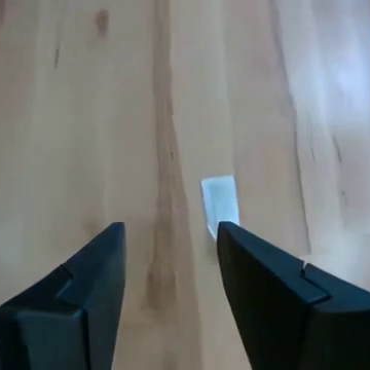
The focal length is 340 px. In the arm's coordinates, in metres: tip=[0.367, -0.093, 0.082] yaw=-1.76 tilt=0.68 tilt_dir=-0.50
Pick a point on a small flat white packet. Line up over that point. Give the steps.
Small flat white packet: at (220, 205)
Where the gripper would land: (128, 259)
Gap right in the image ≈ 0.060 m
Gap up in the image ≈ 0.035 m
Image right, in the arm's axes = (cos(yaw), sin(yaw)) = (cos(-1.76), sin(-1.76)) = (-0.188, -0.982)
Image up, in the arm's axes = (-sin(yaw), cos(yaw)) = (0.982, -0.188)
Move = gap right × image right + gap up × image up = 0.060 × (-0.188, -0.982) + 0.035 × (0.982, -0.188) = (0.023, -0.066) m
Goal = tip + move = (0.367, -0.093) + (0.023, -0.066) = (0.390, -0.159) m
Length of the move = √(0.023² + (-0.066)²) = 0.070 m
Lined up before moving (within 0.02 m)? 0.070 ≥ 0.02, so no
